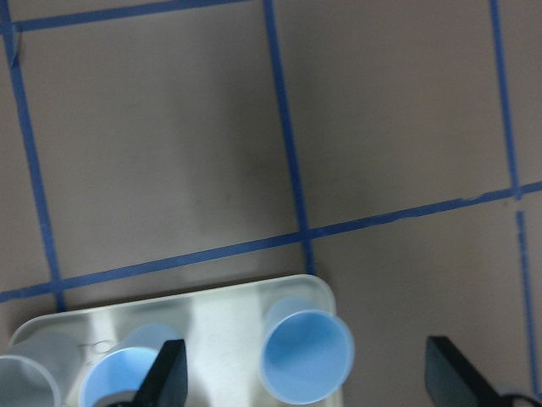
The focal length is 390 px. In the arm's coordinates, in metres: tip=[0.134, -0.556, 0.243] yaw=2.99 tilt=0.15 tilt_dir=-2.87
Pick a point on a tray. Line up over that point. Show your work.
Tray: pixel (218, 321)
Where the gripper would land: (254, 250)
Offset right in the image ~ -0.037 m
Offset up in the image ~ -0.070 m
Image right, in the arm's axes = (cos(yaw), sin(yaw)) = (cos(2.99), sin(2.99)) = (-0.989, 0.151)
Image up, in the arm's axes = (-sin(yaw), cos(yaw)) = (-0.151, -0.989)
Move = offset right * image right + offset up * image up = -0.037 * (-0.989, 0.151) + (-0.070) * (-0.151, -0.989) = (0.047, 0.064) m
New position = tip + move = (0.134, -0.556) + (0.047, 0.064) = (0.181, -0.492) m
Length of the move = sqrt(0.047**2 + 0.064**2) = 0.079 m
Lined up before the move (within 0.02 m)? 0.079 >= 0.02, so no
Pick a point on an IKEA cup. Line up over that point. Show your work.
IKEA cup: pixel (300, 326)
Where the gripper would land: (254, 250)
Offset right in the image ~ 0.040 m
Offset up in the image ~ -0.068 m
Image right, in the arm's axes = (cos(yaw), sin(yaw)) = (cos(2.99), sin(2.99)) = (-0.989, 0.151)
Image up, in the arm's axes = (-sin(yaw), cos(yaw)) = (-0.151, -0.989)
Move = offset right * image right + offset up * image up = 0.040 * (-0.989, 0.151) + (-0.068) * (-0.151, -0.989) = (-0.029, 0.073) m
New position = tip + move = (0.134, -0.556) + (-0.029, 0.073) = (0.105, -0.483) m
Length of the move = sqrt((-0.029)**2 + 0.073**2) = 0.079 m
Lined up before the move (within 0.02 m)? 0.079 >= 0.02, so no
